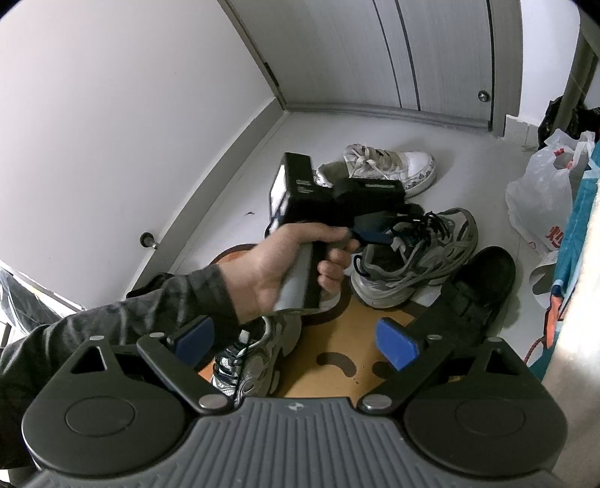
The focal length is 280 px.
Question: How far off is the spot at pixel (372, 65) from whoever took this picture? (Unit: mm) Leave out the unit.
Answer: 602

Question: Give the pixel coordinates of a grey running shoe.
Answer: (416, 259)

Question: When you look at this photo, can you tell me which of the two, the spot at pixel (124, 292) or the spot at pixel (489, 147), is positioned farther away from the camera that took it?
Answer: spot at pixel (124, 292)

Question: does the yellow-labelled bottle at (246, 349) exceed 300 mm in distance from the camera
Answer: Not in view.

